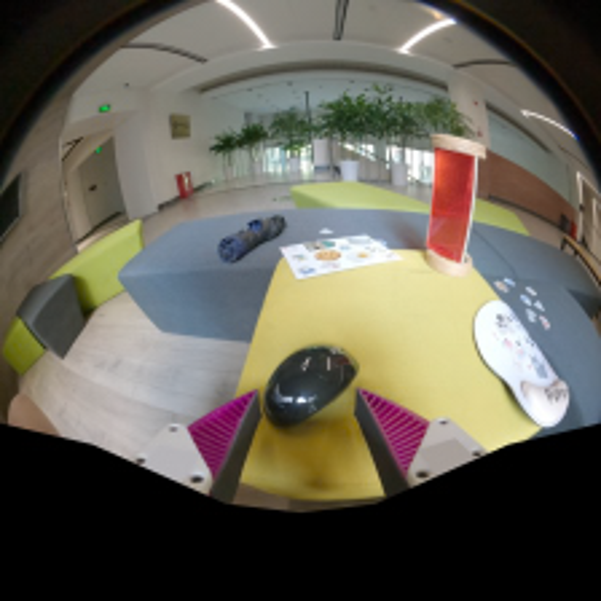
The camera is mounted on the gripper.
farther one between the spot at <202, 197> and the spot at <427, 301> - The spot at <202, 197>
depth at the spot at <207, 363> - 0.78 m
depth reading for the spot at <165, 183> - 3.85 m
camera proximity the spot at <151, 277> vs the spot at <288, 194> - The spot at <151, 277>
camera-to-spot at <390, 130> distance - 2.93 m
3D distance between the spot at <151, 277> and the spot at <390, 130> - 4.10 m
